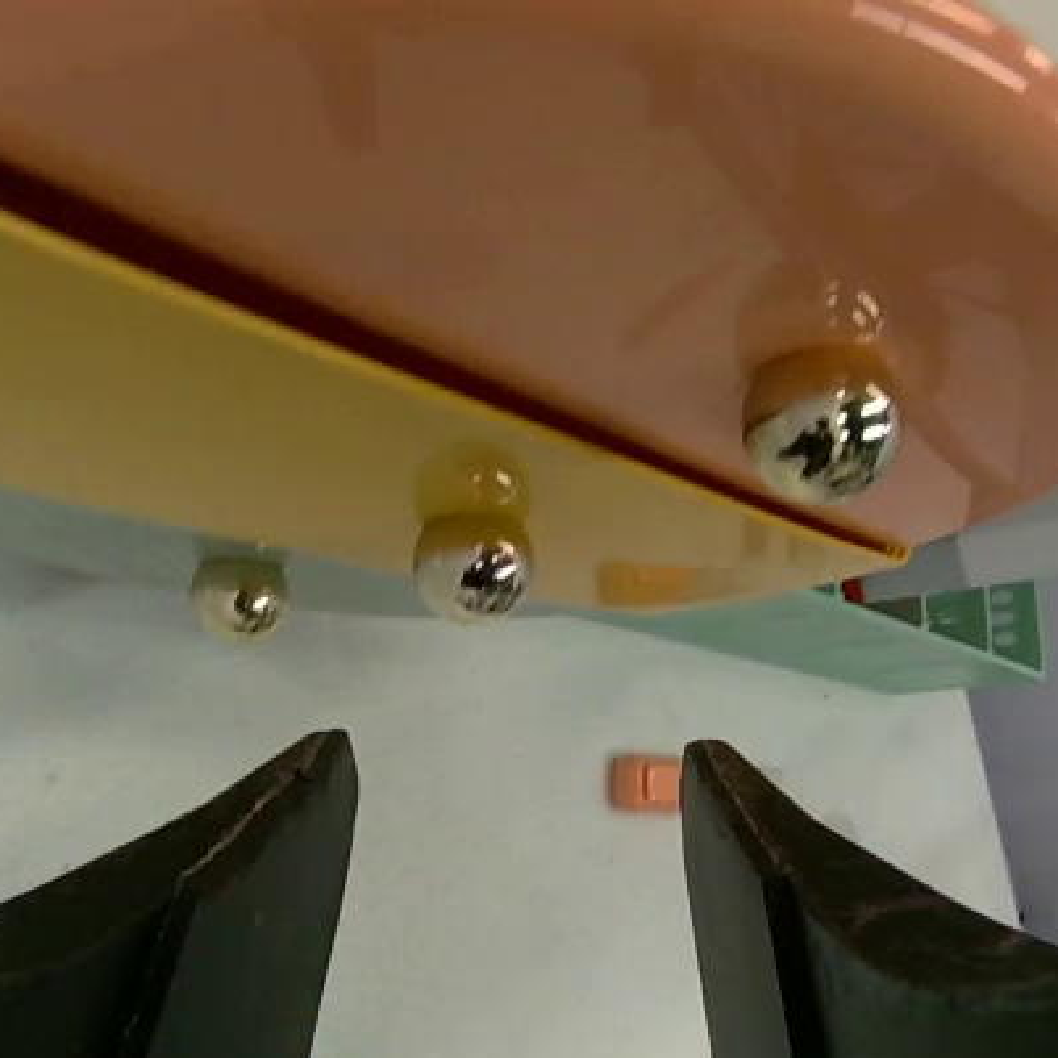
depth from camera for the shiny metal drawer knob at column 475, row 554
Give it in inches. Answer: 8 inches.
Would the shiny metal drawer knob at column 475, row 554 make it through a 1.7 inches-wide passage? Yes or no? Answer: Yes
